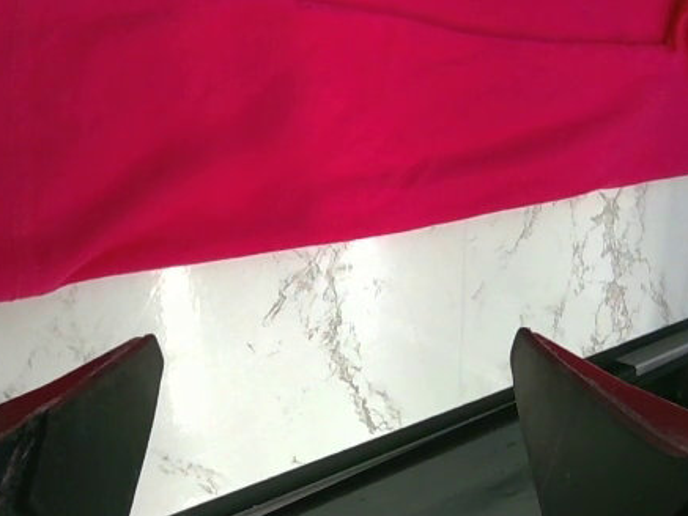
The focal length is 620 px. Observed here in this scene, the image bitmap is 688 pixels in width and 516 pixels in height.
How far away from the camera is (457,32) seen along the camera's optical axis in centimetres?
34.4

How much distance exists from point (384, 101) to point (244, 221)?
0.099 meters

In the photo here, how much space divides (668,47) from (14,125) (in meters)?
0.440

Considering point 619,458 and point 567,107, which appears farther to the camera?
point 567,107

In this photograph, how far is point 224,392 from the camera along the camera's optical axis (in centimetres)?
31.1

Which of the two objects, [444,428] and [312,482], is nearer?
[312,482]

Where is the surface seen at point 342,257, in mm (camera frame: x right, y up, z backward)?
(-1, 0, -335)

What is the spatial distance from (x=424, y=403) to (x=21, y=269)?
253mm

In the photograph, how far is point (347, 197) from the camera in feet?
1.069

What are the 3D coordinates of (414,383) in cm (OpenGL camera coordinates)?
(4.4, -7.8, -38.6)

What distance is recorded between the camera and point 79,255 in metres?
0.253

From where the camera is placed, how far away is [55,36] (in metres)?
0.236

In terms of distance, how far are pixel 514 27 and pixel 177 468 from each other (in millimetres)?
310

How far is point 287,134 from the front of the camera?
0.299 m

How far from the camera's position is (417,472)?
40.1 centimetres

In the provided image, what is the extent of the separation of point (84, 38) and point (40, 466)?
0.201 m

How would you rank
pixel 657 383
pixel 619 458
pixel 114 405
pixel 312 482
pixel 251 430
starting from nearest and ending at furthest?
pixel 619 458
pixel 114 405
pixel 251 430
pixel 312 482
pixel 657 383

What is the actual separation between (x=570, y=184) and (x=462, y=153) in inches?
4.26

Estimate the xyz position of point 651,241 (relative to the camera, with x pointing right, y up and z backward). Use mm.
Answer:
(251, 13, -504)

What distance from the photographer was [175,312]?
0.946 feet

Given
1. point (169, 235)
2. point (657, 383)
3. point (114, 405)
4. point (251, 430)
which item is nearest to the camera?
point (114, 405)

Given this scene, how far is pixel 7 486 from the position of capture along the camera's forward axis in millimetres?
79

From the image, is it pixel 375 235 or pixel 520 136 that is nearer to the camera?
pixel 375 235
